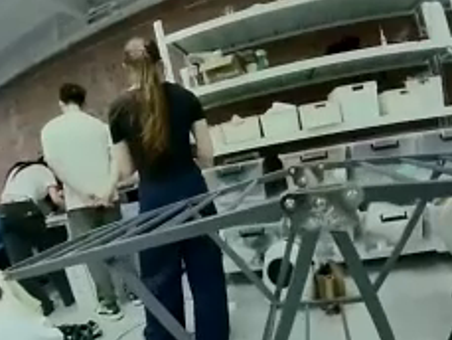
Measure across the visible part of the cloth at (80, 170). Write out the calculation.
Real size ≈ 70.7 cm
Opposite edges: (70, 107), (86, 207)
Apparent size = sqrt((86 - 70)^2 + (207 - 107)^2) = 101 px
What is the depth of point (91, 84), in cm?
285.6
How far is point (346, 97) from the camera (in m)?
1.617
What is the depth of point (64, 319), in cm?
221.3
